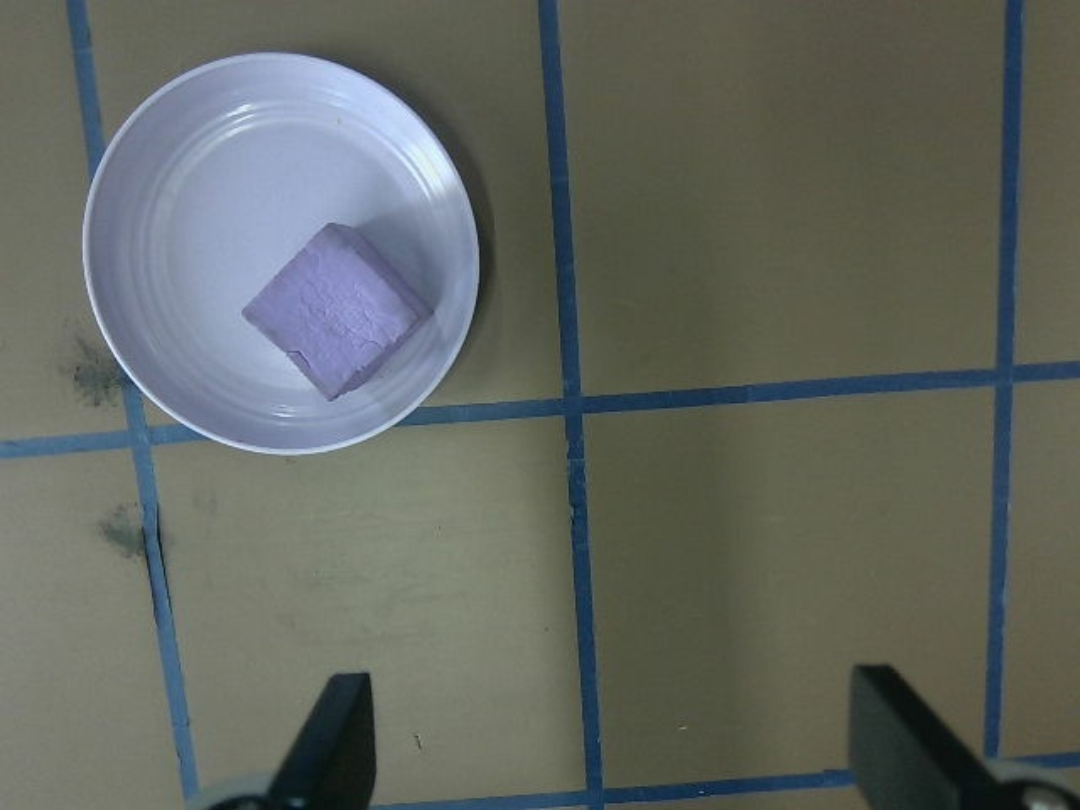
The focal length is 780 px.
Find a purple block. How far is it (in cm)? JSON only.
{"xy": [334, 311], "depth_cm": 35.6}
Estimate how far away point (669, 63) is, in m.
0.401
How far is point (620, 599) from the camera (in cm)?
44.6
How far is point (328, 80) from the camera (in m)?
0.384
